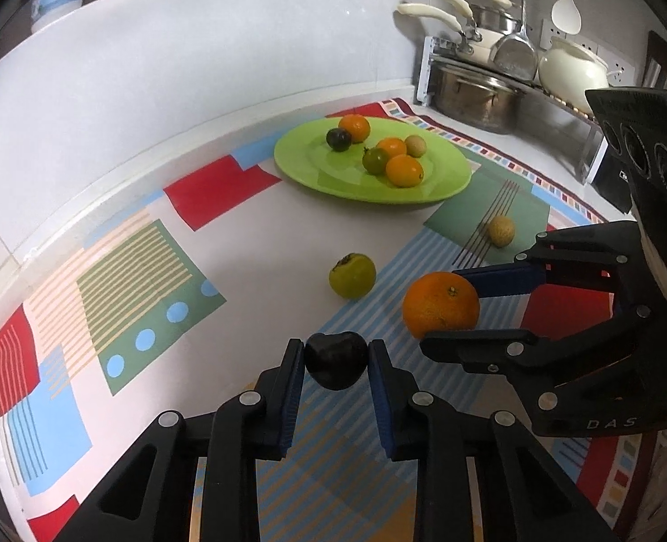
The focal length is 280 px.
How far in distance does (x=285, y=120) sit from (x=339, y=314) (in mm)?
273

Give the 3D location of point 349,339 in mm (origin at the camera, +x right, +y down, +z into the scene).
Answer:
(7, 30, 117)

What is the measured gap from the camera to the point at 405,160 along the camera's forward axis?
0.772ft

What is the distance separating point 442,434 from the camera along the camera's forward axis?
60 mm

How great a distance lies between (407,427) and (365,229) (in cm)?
16.9

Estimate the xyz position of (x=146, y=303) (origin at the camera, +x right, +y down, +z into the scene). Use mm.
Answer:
(-138, 23, 167)

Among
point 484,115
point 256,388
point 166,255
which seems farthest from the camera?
point 484,115

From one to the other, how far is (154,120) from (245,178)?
0.402 feet

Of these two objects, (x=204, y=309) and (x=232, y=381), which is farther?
(x=204, y=309)

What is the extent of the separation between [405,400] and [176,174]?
289 millimetres

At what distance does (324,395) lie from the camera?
134mm

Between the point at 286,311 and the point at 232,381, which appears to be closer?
the point at 232,381

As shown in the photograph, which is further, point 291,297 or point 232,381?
point 291,297

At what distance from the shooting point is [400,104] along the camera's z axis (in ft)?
1.410

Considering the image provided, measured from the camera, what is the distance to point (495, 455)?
5.1 cm

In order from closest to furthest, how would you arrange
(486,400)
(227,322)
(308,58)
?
(486,400), (227,322), (308,58)

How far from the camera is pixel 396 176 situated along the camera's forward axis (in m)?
0.238

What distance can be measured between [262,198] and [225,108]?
132 millimetres

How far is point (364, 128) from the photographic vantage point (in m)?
0.305

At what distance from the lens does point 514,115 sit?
405 millimetres

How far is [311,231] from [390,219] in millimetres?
68

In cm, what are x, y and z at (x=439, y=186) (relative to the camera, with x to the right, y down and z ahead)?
(10.2, -8.1, 24.2)

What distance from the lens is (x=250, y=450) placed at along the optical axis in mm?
59
